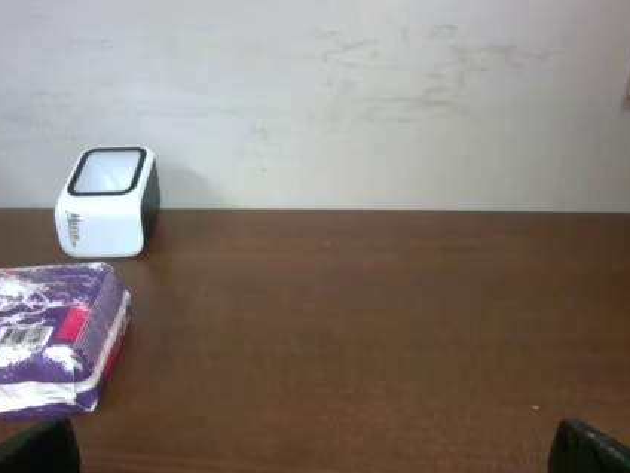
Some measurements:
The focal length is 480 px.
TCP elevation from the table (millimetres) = 170
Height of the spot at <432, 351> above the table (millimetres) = 0
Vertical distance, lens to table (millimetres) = 247
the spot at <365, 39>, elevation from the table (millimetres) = 204
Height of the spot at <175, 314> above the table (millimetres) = 0
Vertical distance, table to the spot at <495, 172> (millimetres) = 51
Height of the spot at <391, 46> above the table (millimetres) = 196
